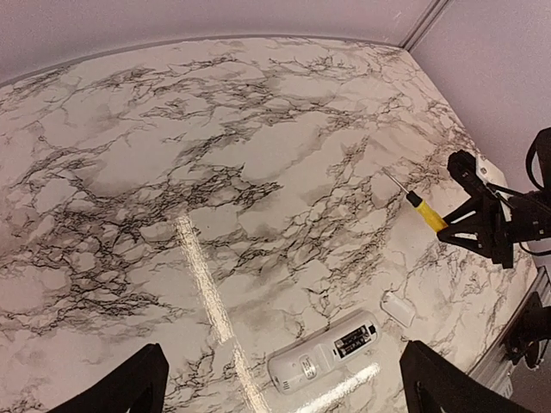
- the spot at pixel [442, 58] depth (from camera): 639 mm
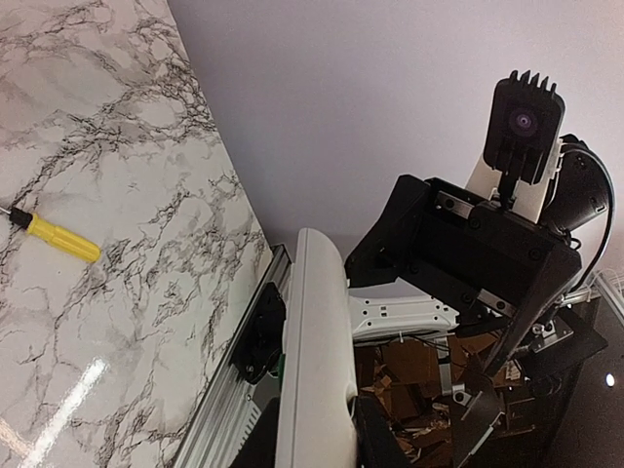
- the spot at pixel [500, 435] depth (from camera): 3377 mm
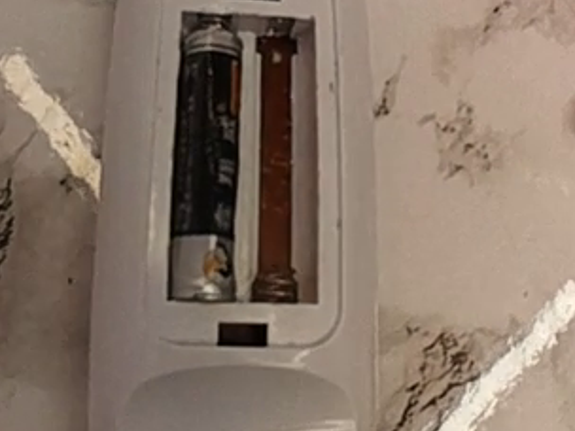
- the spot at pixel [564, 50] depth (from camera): 131 mm
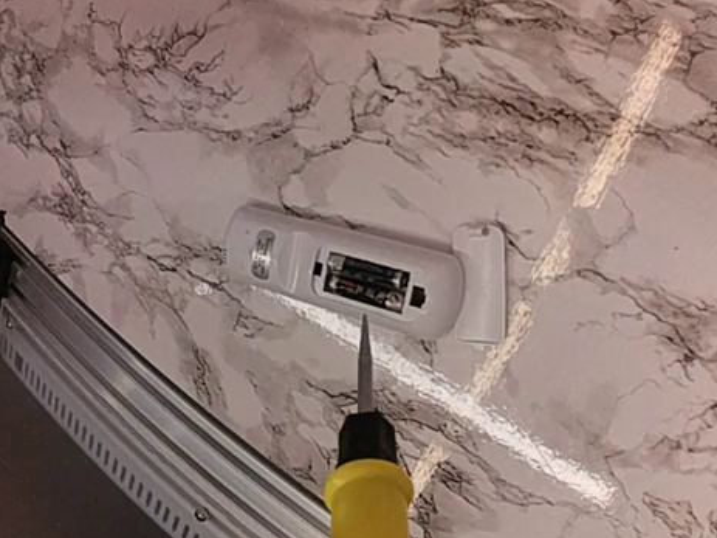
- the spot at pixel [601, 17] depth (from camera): 230 mm
